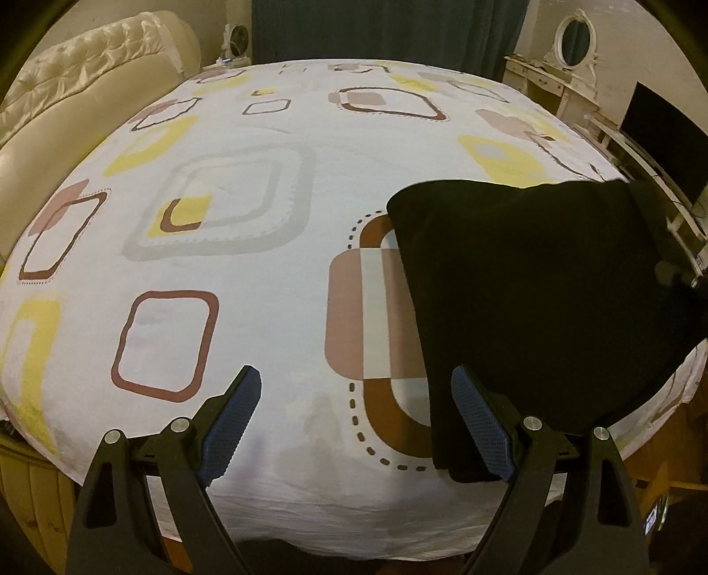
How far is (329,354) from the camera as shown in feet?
0.608

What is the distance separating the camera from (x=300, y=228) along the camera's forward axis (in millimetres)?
254

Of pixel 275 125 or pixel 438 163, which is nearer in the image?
pixel 438 163

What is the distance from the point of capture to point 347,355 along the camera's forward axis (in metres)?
0.186

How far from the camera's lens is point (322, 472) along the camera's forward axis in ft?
0.460

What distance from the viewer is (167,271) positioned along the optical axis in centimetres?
21.9

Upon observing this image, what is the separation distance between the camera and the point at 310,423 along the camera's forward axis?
6.19 inches

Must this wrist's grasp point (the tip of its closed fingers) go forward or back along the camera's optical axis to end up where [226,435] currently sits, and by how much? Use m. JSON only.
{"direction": "back", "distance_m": 0.058}

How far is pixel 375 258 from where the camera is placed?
23.6cm

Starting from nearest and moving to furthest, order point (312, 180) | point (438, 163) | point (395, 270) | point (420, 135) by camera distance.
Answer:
point (395, 270) → point (312, 180) → point (438, 163) → point (420, 135)

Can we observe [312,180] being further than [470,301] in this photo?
Yes

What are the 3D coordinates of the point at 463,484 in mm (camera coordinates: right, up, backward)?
(71, -127, -137)

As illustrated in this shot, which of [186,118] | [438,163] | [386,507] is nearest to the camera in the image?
[386,507]

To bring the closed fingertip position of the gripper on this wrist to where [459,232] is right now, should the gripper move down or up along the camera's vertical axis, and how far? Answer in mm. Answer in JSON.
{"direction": "up", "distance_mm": 77}

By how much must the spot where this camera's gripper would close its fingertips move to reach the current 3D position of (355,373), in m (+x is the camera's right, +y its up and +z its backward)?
(-0.001, -0.019, -0.048)

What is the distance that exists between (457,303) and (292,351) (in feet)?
0.381

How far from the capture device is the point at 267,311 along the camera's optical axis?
0.201 meters

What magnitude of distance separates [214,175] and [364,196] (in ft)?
0.715

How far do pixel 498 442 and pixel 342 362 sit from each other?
0.129m

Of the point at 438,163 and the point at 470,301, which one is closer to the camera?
the point at 470,301

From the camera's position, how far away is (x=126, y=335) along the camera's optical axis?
7.02 inches

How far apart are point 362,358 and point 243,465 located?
0.112 meters

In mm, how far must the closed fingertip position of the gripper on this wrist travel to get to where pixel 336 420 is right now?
56

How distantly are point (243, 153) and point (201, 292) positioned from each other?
259 mm

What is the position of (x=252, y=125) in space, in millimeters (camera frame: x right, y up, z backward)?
(-201, 323, -415)

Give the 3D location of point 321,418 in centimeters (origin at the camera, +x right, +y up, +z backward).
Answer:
(-2.2, -8.0, -16.0)

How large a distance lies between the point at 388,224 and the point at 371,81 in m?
0.712
